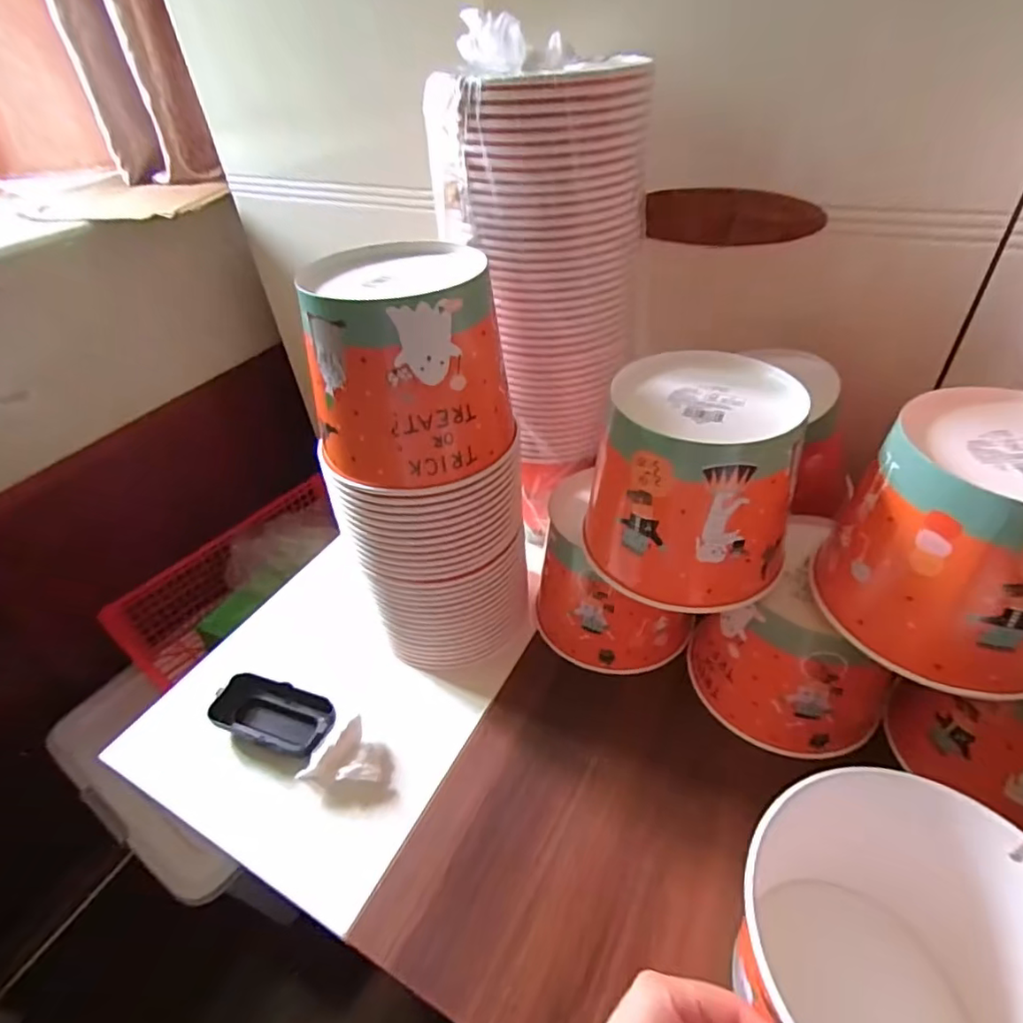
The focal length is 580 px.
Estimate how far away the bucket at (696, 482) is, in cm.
43.7
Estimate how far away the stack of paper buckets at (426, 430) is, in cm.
49.4
